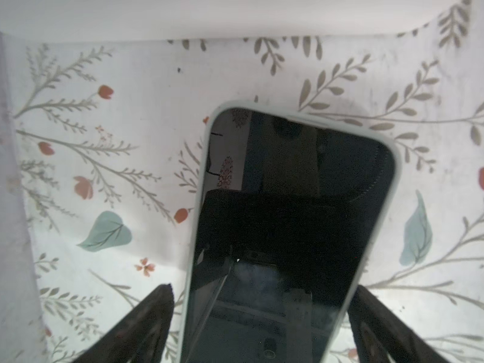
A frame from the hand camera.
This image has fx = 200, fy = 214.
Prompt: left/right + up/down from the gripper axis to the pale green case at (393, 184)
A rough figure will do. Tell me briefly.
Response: Move 5 cm right and 5 cm up.

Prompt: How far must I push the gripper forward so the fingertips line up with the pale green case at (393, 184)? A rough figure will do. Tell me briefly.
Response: Around 1 cm to go.

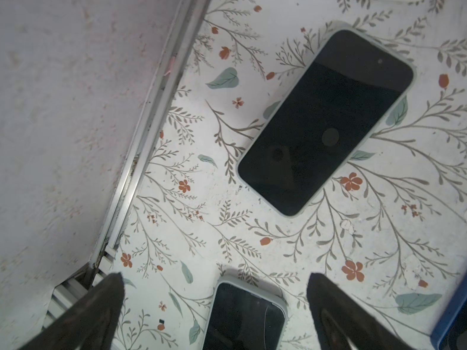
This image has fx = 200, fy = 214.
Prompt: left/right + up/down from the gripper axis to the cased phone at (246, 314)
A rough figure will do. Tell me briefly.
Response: Move 3 cm right and 12 cm down.

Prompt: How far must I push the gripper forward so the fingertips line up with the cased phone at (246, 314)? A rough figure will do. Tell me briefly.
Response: Around 6 cm to go.

